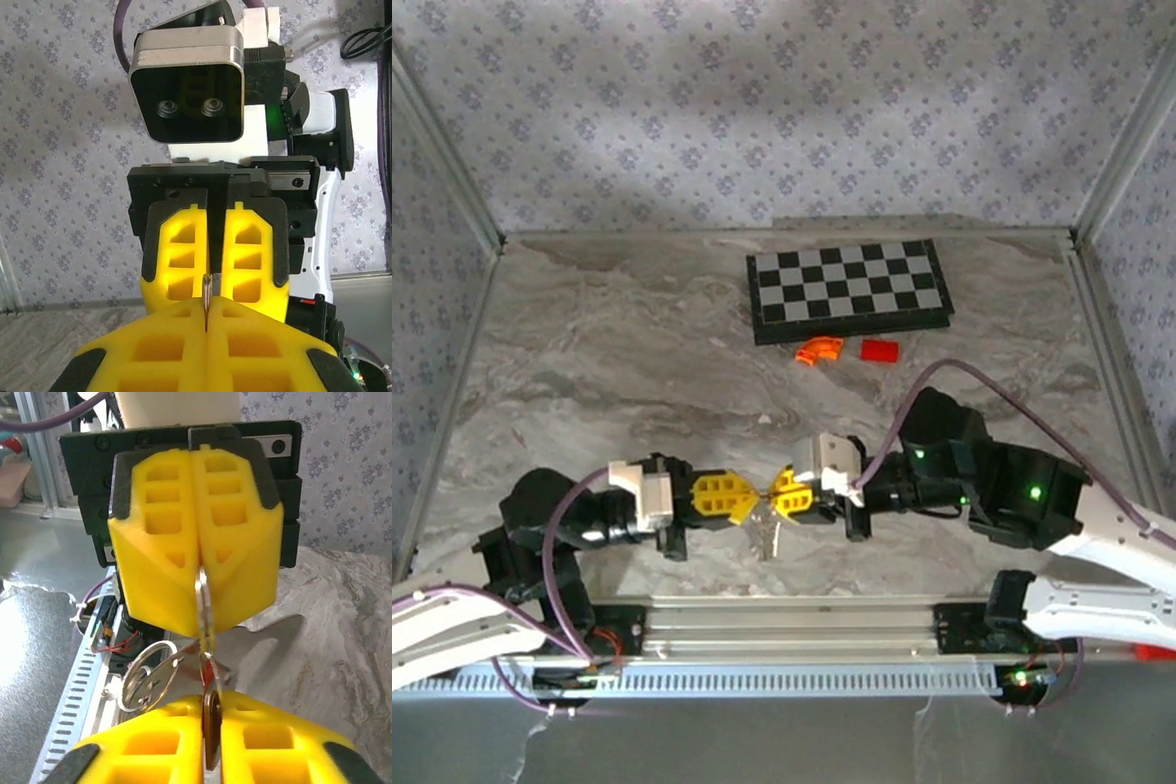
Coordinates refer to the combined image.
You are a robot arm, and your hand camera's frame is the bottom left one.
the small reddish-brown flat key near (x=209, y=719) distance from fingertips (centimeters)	1.1
